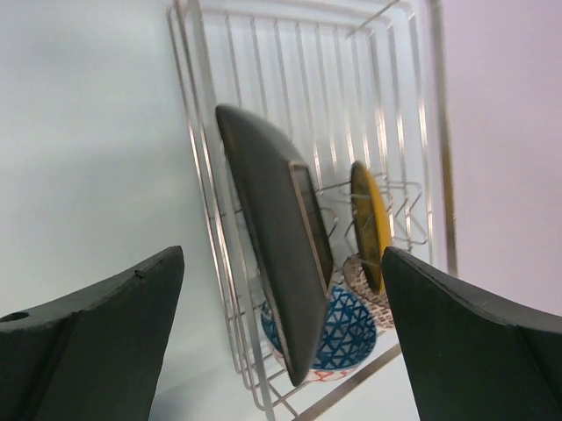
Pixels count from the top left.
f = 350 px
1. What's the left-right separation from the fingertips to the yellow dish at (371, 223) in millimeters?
right: 91 mm
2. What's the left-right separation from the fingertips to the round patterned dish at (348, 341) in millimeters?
right: 66 mm
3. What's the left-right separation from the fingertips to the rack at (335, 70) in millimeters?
right: 63 mm
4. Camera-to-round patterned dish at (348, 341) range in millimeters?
348 mm
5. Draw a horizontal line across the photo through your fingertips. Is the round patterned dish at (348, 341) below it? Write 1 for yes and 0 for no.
1
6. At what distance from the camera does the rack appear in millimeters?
421 mm
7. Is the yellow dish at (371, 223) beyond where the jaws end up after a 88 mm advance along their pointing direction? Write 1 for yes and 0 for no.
1
